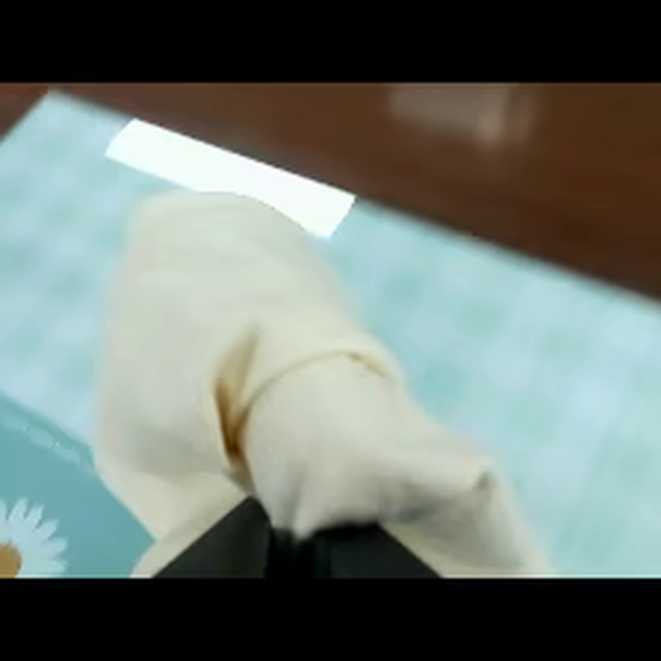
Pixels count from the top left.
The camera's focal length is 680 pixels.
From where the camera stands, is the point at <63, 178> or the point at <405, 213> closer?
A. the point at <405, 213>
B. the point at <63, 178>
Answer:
A
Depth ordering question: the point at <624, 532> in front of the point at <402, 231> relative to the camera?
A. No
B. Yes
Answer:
B
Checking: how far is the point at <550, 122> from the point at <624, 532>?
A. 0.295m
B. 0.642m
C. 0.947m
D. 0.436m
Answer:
D
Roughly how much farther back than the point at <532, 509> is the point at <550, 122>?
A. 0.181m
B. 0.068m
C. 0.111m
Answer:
A
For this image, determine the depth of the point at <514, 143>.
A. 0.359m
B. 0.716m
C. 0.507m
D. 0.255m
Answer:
B
